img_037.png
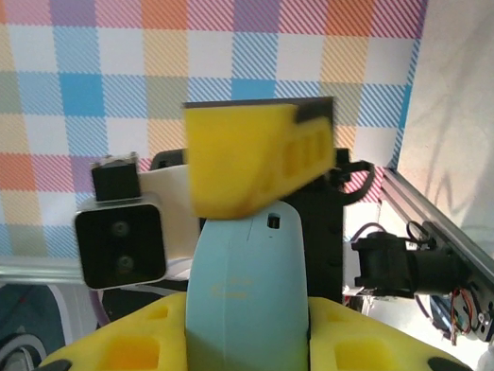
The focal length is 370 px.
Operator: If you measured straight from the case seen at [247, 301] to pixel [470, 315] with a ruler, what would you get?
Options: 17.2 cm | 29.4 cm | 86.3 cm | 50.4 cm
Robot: 50.4 cm
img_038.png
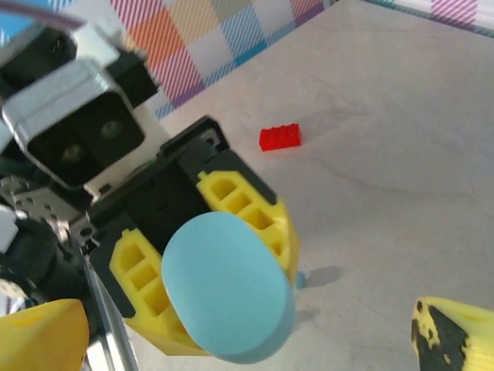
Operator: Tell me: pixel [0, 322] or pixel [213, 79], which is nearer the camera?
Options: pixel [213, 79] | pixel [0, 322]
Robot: pixel [0, 322]
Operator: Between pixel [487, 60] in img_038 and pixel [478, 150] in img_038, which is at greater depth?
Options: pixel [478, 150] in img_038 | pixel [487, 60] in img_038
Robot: pixel [487, 60] in img_038
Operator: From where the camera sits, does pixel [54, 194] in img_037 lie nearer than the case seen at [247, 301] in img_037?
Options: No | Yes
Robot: No
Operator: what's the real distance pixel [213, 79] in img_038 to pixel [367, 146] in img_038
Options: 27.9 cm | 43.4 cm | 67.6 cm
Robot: 43.4 cm
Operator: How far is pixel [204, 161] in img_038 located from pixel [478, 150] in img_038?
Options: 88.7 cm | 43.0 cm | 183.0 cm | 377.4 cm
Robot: 43.0 cm
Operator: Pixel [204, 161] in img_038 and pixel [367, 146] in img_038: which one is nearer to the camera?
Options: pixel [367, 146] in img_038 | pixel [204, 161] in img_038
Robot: pixel [204, 161] in img_038
